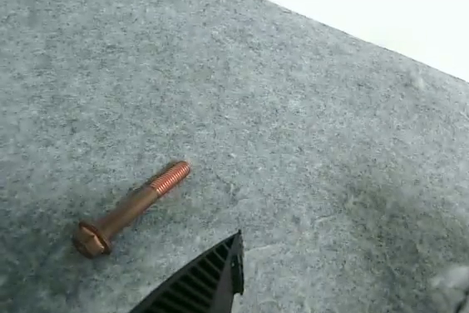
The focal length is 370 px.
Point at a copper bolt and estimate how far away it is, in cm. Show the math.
Pixel: (128, 208)
Opposite edges: (77, 248), (185, 176)
Span in pixels = √((185 − 77)² + (248 − 176)²) = 130 px
Real span ≈ 6.9 cm
Distance from the camera = focal length × real span / span in pixels = 370 × 6.9 / 130 = 19.6 cm
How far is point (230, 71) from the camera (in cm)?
28.3
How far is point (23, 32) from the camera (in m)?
0.237
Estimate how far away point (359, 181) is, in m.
0.273
